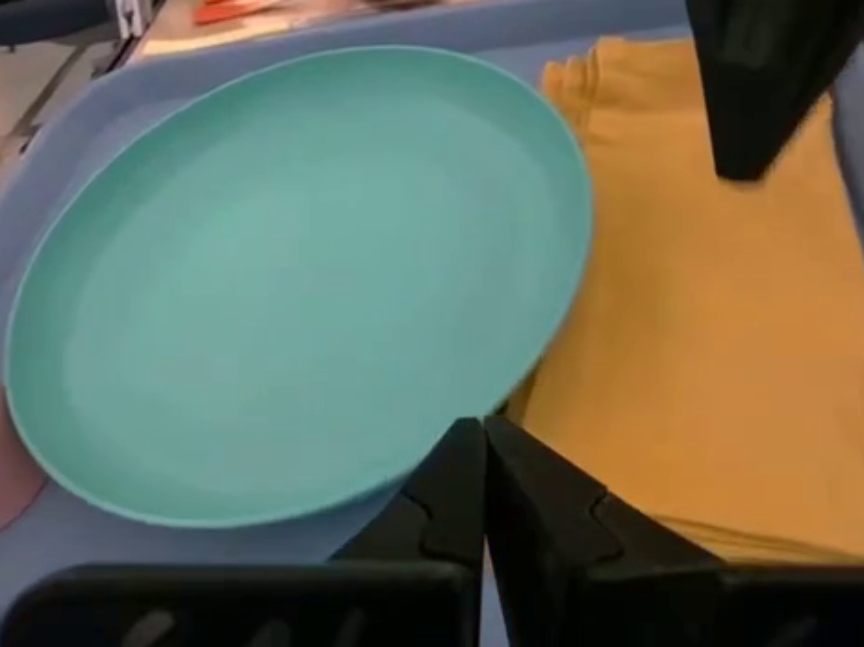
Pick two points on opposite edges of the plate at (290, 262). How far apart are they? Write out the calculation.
Actual size ≈ 24.1 cm
Edge pixels: (50, 474), (545, 100)
Size in the image = √((545 − 50)² + (474 − 100)²) = 620 px
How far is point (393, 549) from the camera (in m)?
0.060
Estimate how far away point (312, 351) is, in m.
0.246
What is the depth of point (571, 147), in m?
0.239
